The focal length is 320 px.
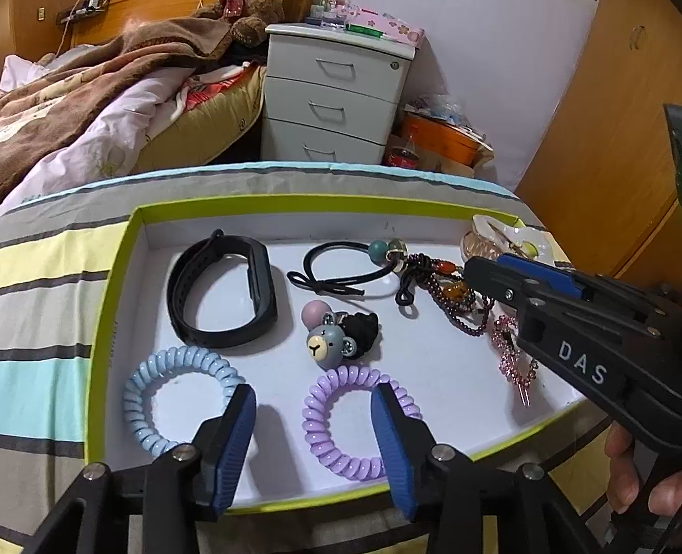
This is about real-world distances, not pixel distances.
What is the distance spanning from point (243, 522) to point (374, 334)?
4.06 inches

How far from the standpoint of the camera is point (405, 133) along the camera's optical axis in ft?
3.279

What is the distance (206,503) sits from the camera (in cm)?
5.5

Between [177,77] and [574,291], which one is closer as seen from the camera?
[574,291]

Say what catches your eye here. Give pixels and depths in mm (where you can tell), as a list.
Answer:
- blue coil tie [178, 394]
- black wristband [222, 291]: 158 mm
- bear hair tie [340, 343]
- purple coil tie [353, 422]

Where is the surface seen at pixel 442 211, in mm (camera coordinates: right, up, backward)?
(71, 46, -210)

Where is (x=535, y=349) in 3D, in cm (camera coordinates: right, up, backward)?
(6.6, -2.2, -8.9)

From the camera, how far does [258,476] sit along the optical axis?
0.104 m

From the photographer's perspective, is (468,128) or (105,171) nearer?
(105,171)

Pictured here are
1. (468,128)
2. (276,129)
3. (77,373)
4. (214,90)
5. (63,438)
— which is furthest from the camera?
(468,128)

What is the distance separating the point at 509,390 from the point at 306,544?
0.446 ft

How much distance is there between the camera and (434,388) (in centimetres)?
14.8

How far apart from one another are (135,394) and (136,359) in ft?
0.063

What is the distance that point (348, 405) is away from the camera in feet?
0.438

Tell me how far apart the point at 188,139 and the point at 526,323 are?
0.739m

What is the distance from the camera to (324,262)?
0.614ft

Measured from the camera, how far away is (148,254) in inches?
6.26

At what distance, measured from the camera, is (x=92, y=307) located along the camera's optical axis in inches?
5.23
